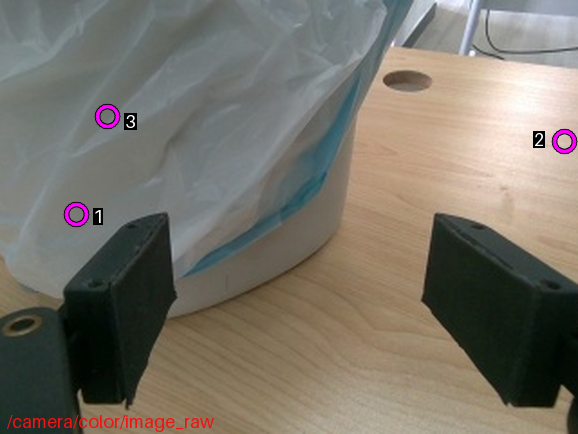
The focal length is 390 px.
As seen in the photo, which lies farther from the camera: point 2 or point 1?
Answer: Point 2.
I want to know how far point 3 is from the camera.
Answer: 12.3 cm.
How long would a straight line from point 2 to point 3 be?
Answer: 34.9 cm.
